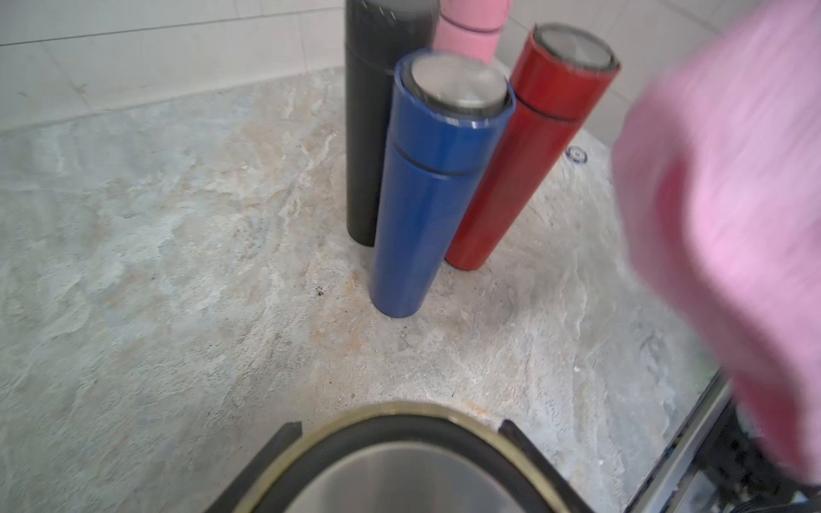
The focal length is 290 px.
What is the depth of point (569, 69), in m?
0.18
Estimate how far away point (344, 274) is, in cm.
33.3
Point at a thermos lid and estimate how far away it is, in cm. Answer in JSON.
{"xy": [454, 82], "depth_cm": 14.4}
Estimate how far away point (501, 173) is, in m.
0.24
